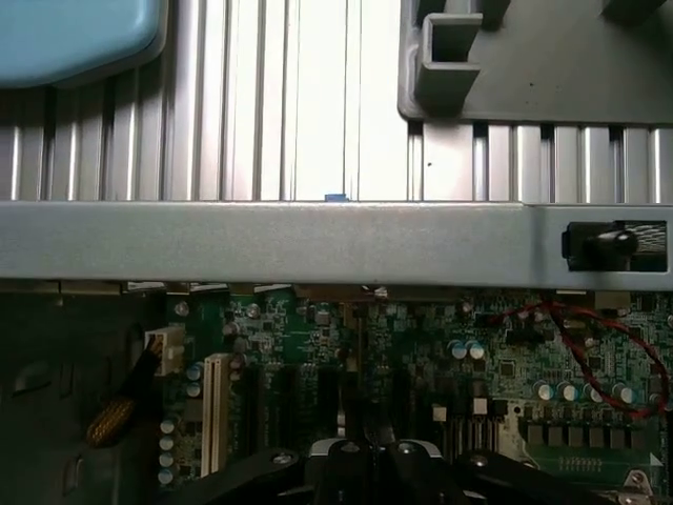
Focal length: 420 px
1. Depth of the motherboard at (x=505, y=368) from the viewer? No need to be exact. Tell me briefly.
About 9 inches from the camera.
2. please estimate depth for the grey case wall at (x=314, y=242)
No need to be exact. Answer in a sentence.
It's 3 inches away.
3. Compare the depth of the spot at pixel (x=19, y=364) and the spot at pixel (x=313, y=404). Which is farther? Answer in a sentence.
The spot at pixel (x=313, y=404) is the farther one.
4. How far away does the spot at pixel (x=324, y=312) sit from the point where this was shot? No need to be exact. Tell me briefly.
Depth: 9 inches.
